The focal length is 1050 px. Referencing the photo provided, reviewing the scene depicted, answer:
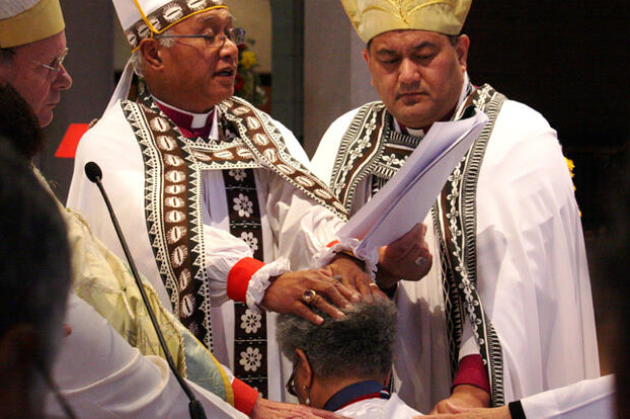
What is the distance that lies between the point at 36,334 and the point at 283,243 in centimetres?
234

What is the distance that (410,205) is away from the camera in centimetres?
277

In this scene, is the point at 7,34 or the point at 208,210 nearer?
the point at 7,34

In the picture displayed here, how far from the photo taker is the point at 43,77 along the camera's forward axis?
2.78 meters

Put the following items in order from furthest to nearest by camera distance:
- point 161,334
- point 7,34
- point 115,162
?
point 115,162
point 7,34
point 161,334

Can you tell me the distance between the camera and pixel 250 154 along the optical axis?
11.5 ft

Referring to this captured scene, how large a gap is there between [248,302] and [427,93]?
90 cm

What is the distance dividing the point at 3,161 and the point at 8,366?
0.19 meters

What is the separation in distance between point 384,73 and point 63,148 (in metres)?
2.36

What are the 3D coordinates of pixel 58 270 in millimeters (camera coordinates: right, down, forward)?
(-245, 58, 1008)

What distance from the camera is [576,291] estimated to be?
10.5ft

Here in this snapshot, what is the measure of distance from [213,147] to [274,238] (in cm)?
37

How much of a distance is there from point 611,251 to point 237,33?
300cm

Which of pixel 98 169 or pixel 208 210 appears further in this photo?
pixel 208 210

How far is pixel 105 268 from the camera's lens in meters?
2.12

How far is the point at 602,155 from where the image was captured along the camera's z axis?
9.89 metres

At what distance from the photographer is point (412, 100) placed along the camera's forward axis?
130 inches

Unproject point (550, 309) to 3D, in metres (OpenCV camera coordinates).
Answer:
(0.70, 0.30, 3.12)

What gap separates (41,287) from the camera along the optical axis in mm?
976

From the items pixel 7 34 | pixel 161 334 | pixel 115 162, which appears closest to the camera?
pixel 161 334

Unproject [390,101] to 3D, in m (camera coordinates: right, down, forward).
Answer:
(0.24, -0.34, 3.34)

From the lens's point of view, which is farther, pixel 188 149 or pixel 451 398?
pixel 188 149

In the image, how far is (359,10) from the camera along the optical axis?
3.52m
